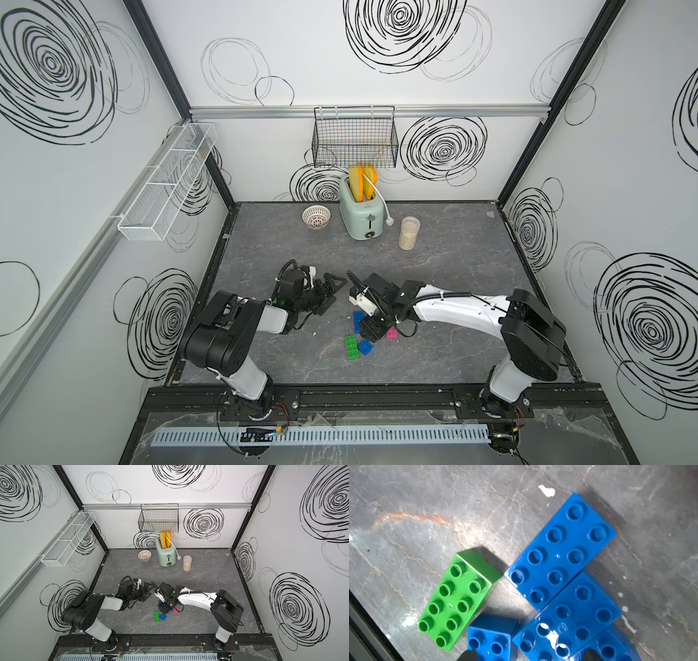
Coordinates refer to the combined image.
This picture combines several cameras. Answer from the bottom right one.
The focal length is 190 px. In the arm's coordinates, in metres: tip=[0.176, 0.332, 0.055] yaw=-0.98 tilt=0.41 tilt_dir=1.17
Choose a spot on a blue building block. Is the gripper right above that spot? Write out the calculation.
Blue building block: at (561, 562)
Spot straight below the gripper: (542, 631)
Gap right in the picture ≈ 0.011 m
Gap up in the picture ≈ 0.042 m
Picture right, in the arm's axes = (cos(yaw), sin(yaw)) = (cos(-0.98), sin(-0.98)) = (0.557, -0.830)
Picture up, in the arm's axes = (-sin(yaw), cos(yaw)) = (0.830, 0.557)
Move = gap right × picture right + gap up × picture up = 0.011 × (0.557, -0.830) + 0.042 × (0.830, 0.557) = (0.041, 0.014) m
Goal = tip + move = (0.176, 0.332) + (0.041, 0.014) = (0.217, 0.346) m
Distance to move = √(0.041² + 0.014²) = 0.043 m
Lined up (within 0.02 m)? 0.043 ≥ 0.02, so no
